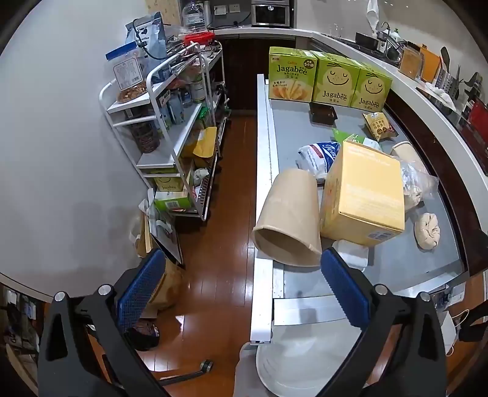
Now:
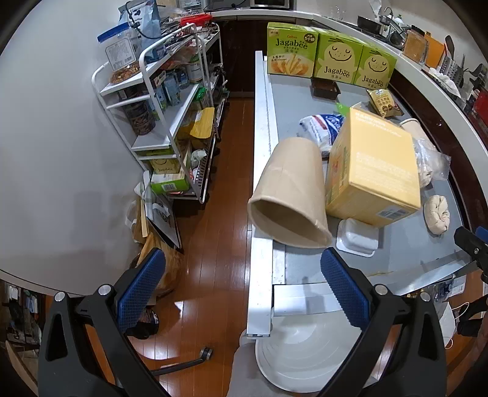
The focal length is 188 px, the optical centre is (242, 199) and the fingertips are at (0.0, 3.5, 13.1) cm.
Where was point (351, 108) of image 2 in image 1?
[344, 141]
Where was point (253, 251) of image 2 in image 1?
[256, 270]
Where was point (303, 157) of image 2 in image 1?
[300, 189]
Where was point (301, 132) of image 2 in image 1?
[299, 159]
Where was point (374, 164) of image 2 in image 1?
[363, 194]
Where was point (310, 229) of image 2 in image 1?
[306, 251]
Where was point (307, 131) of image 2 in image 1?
[305, 159]
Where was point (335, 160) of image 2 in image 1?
[329, 189]
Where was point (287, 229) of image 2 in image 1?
[285, 251]
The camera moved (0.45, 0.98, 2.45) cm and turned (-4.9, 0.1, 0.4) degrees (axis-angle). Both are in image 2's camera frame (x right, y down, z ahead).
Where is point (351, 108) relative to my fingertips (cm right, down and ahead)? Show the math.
Same point in image 1: (344, 141)
Lens distortion: too large to triangulate
Depth by eye ≈ 13.8 cm
Right of the camera ≈ 10.2 cm
Down from the camera ≈ -8.5 cm
From the fingertips = (right, down, depth) − fingertips = (10.2, -8.5, 13.8) − (0.0, 3.5, 13.1) = (10.2, -12.0, 0.7) cm
Between the fingers? no
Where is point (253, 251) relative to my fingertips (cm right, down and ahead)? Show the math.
Same point in image 1: (256, 270)
Lens distortion: small
Without the rotation = (256, 270) rotated by (4.9, -0.1, -0.4) degrees = (256, 252)
Parallax in x = 256 − 253 = 3 px, too small to triangulate
Depth by eye ≈ 15.4 cm
Right of the camera = (x − centre x) × depth / focal length = (253 − 242) × 15.4 / 188 = 0.9 cm
Down from the camera = (y − centre y) × depth / focal length = (251 − 199) × 15.4 / 188 = 4.3 cm
From the fingertips = (right, down, depth) − fingertips = (0.9, 4.3, 15.4) − (0.0, 3.5, 13.1) = (0.9, 0.8, 2.3) cm
Between the fingers? no
